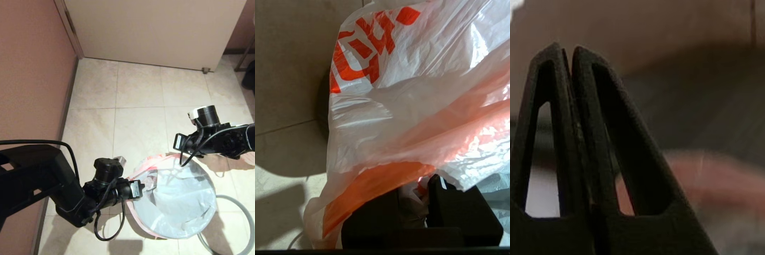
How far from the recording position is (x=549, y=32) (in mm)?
445

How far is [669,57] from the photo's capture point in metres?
0.428

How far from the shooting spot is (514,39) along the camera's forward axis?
18.09 inches

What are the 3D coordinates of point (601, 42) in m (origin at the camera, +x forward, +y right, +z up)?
(0.438, -0.032, 0.075)

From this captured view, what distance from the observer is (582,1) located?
0.419 meters

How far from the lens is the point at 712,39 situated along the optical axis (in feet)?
1.354

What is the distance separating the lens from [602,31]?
430mm

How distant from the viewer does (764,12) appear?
0.392 meters

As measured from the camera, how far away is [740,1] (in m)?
0.391

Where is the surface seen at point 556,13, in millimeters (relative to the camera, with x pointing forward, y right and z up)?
(432, -72, 101)

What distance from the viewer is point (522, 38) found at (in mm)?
456
